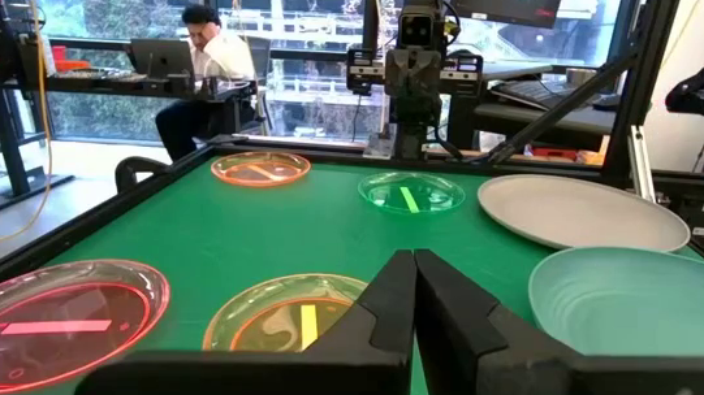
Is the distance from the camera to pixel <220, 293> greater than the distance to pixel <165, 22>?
no
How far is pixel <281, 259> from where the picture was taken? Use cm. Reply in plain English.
The depth is 46.2 centimeters.
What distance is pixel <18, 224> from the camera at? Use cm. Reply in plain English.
The camera is 215.4 centimeters from pixel <18, 224>.
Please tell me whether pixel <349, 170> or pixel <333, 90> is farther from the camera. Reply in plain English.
The farther one is pixel <333, 90>.
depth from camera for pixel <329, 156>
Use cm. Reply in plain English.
75.8 centimeters.
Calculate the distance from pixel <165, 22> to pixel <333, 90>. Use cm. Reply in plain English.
They're about 123.1 centimeters apart.
